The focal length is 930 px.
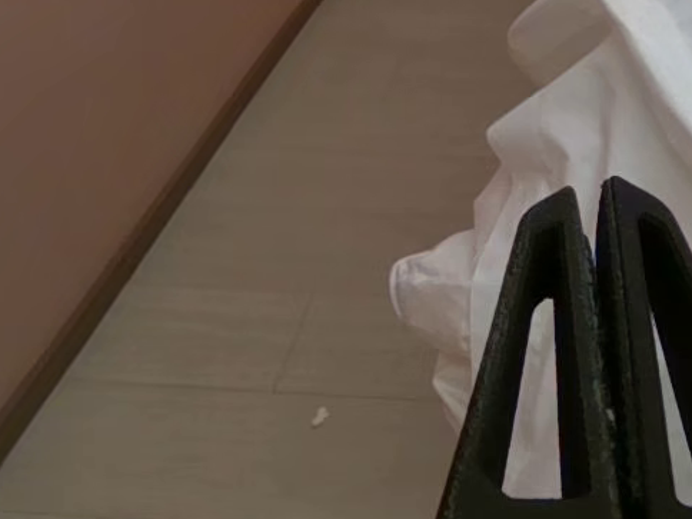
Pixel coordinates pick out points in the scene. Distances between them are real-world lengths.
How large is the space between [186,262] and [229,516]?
47.7 centimetres

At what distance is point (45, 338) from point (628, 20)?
0.871 metres

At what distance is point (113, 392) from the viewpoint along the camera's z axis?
1.164 metres

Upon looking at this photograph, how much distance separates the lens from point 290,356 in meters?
1.185

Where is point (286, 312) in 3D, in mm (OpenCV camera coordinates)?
(-71, 69, 1258)

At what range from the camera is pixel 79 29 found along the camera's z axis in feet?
4.053

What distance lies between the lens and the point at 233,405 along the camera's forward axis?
1.122 metres

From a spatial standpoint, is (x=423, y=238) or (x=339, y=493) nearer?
(x=339, y=493)

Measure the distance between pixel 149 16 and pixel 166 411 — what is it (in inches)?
23.77

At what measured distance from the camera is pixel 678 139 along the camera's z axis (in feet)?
1.655

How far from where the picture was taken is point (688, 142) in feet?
1.638

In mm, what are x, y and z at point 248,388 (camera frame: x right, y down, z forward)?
(-110, 153, 1143)

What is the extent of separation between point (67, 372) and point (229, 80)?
711 mm

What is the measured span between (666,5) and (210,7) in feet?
3.869

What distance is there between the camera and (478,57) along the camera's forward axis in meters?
1.925

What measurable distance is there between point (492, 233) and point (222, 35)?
118.9 cm

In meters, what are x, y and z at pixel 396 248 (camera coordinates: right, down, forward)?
(0.079, -0.017, 1.360)

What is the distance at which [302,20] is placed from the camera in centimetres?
212.9

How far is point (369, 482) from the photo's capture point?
3.297 feet
